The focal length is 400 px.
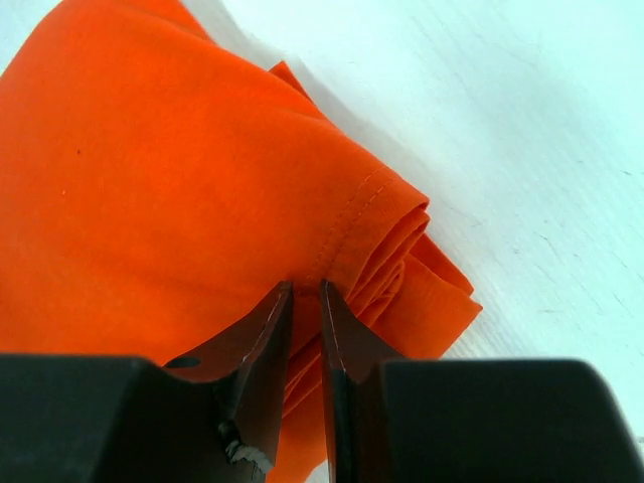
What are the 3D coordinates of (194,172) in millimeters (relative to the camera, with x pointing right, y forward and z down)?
(-49, 152, -29)

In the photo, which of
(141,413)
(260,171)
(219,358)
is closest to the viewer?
(141,413)

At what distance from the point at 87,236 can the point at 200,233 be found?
50 millimetres

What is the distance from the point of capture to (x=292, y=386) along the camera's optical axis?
145 millimetres

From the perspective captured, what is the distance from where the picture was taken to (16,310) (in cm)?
16.9

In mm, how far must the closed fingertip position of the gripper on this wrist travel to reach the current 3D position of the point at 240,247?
30

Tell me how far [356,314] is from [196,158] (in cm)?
8.5

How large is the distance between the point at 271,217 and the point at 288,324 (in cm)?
4.3

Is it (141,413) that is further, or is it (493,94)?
(493,94)

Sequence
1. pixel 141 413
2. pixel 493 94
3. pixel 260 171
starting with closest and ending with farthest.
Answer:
pixel 141 413 < pixel 260 171 < pixel 493 94

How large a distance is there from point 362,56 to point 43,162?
5.67 inches

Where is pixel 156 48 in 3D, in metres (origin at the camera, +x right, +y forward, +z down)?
(-0.066, 0.155, -0.079)

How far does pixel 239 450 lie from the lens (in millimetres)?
63

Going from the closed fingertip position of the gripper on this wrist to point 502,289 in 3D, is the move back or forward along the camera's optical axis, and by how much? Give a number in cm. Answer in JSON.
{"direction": "forward", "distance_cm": 2.1}

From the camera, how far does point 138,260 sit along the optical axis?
6.18 inches

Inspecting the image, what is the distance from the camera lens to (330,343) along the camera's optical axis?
0.291 ft

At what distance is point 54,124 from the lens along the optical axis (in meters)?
0.161

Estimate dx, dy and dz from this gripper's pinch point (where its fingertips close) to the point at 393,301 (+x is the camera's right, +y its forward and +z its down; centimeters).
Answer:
(3.4, 0.3, 0.4)

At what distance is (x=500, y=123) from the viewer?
0.555ft

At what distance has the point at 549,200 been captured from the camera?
6.59 inches

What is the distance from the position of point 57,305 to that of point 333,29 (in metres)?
0.170

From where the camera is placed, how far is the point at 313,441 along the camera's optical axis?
15.4 centimetres

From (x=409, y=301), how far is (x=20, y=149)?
173 millimetres

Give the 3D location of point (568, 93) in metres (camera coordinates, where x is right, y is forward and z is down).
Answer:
(0.104, 0.165, -0.066)

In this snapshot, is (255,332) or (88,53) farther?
(88,53)

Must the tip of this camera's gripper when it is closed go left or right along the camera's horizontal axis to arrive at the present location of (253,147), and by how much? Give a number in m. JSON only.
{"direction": "left", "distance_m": 0.020}

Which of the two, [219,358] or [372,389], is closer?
[372,389]
